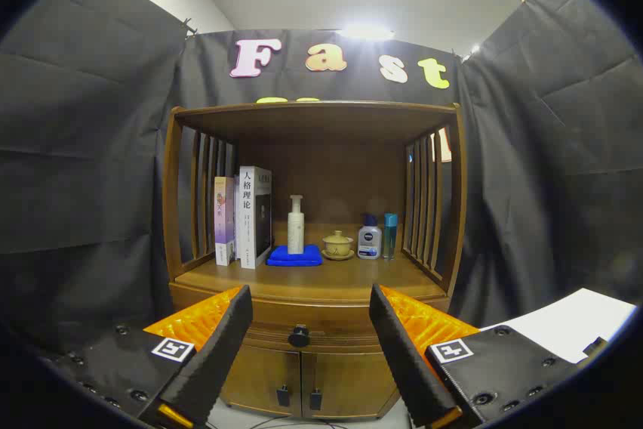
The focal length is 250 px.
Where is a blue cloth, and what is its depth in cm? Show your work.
Position in the image: (279, 259)
Edge pixels: (269, 255), (321, 255)
Span in pixels = 321 - 269 = 52 px
Physical span ≈ 12.4 cm
Distance from the camera = focal length × physical span / span in pixels = 250 × 12.4 / 52 = 59.6 cm
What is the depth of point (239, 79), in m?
1.080
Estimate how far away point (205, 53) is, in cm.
102.6
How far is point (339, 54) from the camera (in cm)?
110.0
